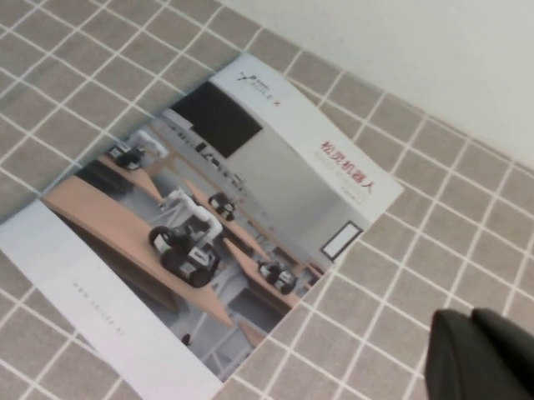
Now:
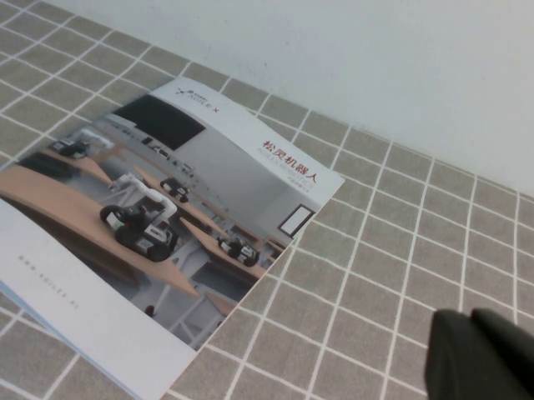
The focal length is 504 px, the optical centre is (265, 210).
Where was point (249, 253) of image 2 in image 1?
[287, 279]
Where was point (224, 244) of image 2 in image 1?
[263, 268]
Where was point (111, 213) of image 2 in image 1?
[159, 235]
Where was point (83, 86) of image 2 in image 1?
[145, 66]
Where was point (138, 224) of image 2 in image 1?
[183, 247]
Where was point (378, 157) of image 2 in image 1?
[449, 158]
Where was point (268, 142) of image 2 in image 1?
[327, 143]
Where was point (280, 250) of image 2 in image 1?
[319, 276]
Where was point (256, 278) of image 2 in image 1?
[289, 307]
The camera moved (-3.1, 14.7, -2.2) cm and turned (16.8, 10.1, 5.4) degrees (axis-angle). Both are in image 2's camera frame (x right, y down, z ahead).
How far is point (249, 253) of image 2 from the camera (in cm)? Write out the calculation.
Same point in image 1: (287, 279)
Lens distortion: small
Corrected for the turn = (287, 279) rotated by (-16.8, -10.1, -5.4) degrees = (210, 444)
Disparity in y = 444 - 253 = 191 px
Pixels from centre = 444 - 210 = 234 px
Depth = (focal length * move down - pixels from centre * move ahead) / disparity = (504 * 14.7 - 234 * (-2.2)) / 191 = (7408.8 - (-514.8)) / 191 = 7923.6 / 191 = 41.5 cm
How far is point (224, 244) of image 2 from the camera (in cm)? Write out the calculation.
Same point in image 1: (263, 268)
Lens distortion: small
Corrected for the turn = (263, 268) rotated by (-16.8, -10.1, -5.4) degrees = (182, 435)
Disparity in y = 435 - 244 = 191 px
Pixels from centre = 435 - 210 = 225 px
Depth = (focal length * move down - pixels from centre * move ahead) / disparity = (504 * 14.7 - 225 * (-2.2)) / 191 = (7408.8 - (-495)) / 191 = 7903.8 / 191 = 41.4 cm
